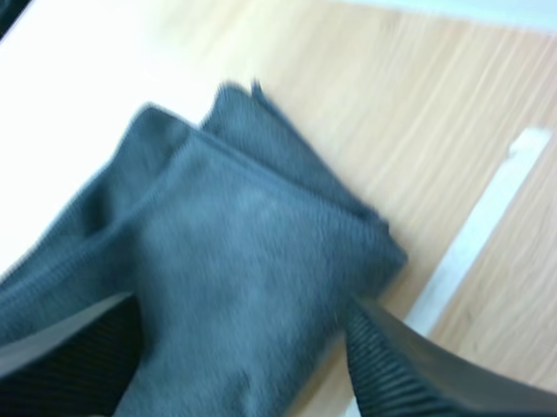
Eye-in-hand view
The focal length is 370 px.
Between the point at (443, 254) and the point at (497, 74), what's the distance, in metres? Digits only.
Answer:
0.104
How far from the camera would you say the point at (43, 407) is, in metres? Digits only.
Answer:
0.073
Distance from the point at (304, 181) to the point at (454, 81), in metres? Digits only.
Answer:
0.103
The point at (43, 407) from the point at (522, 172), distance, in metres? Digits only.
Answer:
0.201
